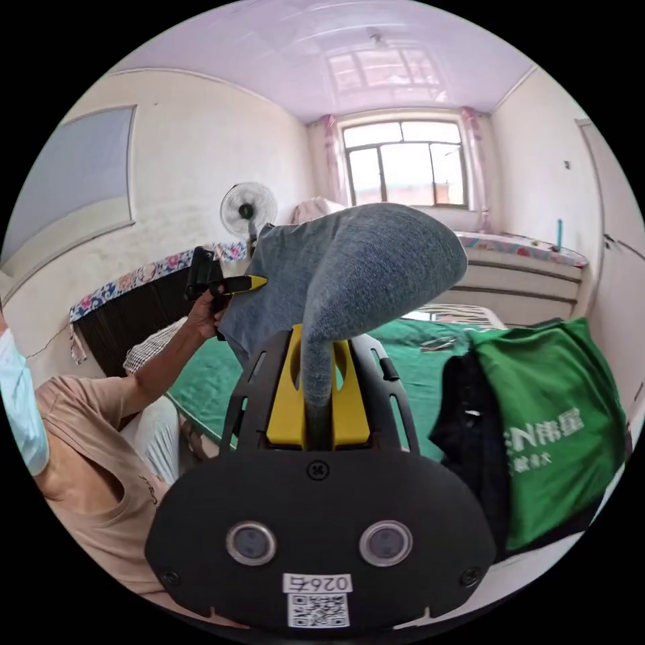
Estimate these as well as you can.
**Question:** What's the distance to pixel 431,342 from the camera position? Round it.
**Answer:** Around 74 centimeters.

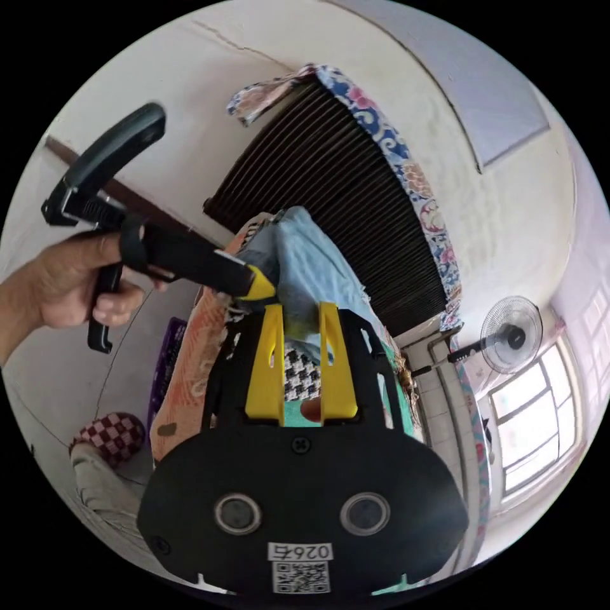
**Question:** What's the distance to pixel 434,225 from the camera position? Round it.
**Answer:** Around 64 centimeters.

